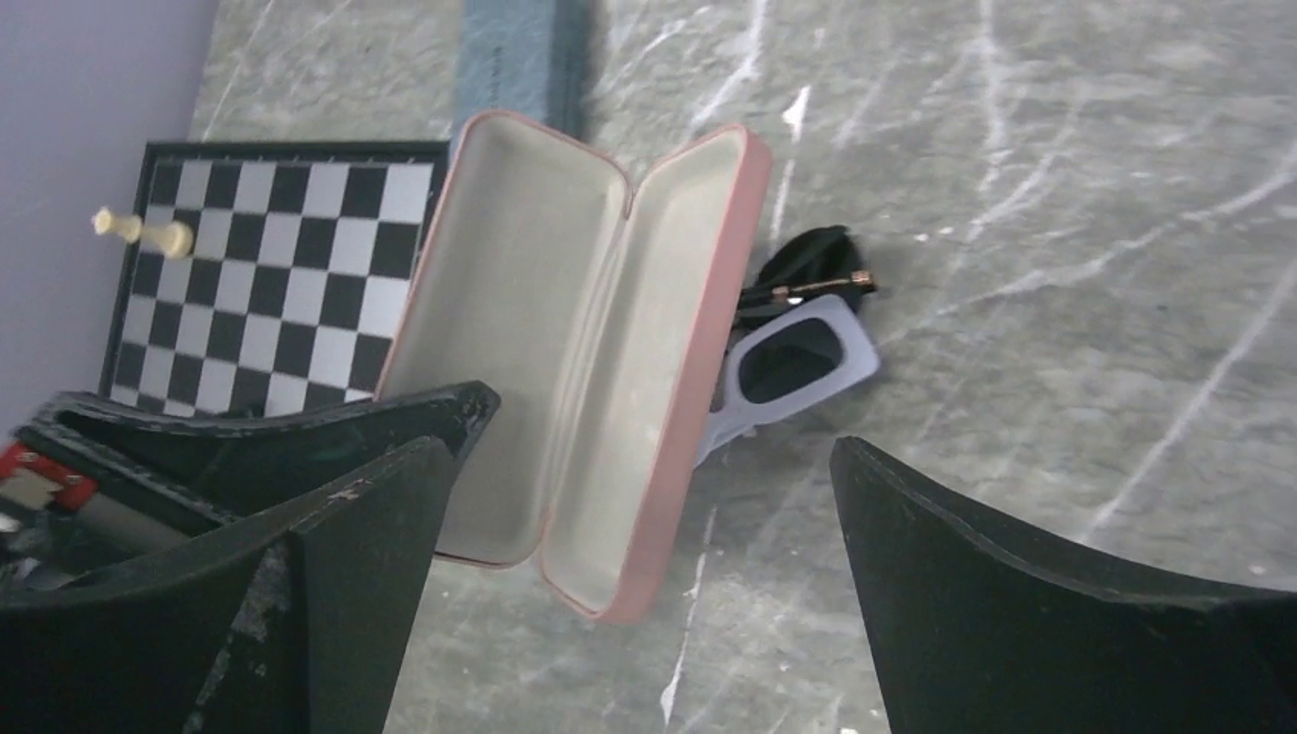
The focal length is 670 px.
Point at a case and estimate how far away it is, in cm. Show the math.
Position in the image: (574, 291)
Opposite edges: (499, 566), (608, 158)
Span in the image = √((608 − 499)² + (566 − 158)²) = 422 px
Physical span ≈ 16.3 cm
Distance from the camera = focal length × physical span ÷ span in the image = 670 × 16.3 ÷ 422 = 25.9 cm
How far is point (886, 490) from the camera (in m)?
0.112
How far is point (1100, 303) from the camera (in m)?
0.274
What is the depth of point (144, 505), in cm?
16.5
